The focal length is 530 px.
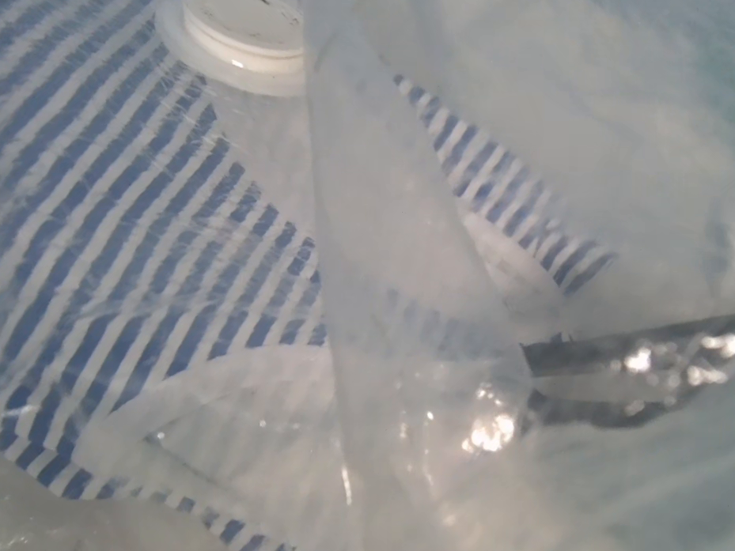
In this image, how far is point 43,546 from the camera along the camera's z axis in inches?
7.70

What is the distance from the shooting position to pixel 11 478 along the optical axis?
20.0cm

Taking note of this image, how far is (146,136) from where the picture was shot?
227mm

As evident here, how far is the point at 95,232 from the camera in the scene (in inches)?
8.20

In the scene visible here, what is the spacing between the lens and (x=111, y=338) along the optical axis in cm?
20.1

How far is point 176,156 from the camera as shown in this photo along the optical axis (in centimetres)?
22.7

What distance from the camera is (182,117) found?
0.235 metres

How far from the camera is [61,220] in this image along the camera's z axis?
207 millimetres

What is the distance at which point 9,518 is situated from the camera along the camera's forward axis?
197 millimetres
